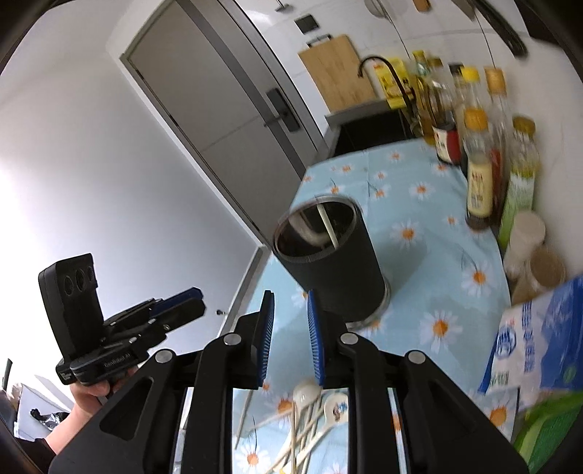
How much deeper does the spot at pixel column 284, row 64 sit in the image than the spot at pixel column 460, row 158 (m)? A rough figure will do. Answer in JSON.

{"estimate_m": 0.49}

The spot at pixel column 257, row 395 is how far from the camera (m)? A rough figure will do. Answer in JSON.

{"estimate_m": 0.29}

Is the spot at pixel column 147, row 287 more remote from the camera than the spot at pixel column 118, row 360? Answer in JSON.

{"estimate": true}

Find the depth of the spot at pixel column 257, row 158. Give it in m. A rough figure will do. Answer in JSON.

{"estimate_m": 1.38}

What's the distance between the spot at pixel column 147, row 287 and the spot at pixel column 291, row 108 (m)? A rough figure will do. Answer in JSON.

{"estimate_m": 1.35}

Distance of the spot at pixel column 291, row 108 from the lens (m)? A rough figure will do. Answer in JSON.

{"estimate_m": 1.06}

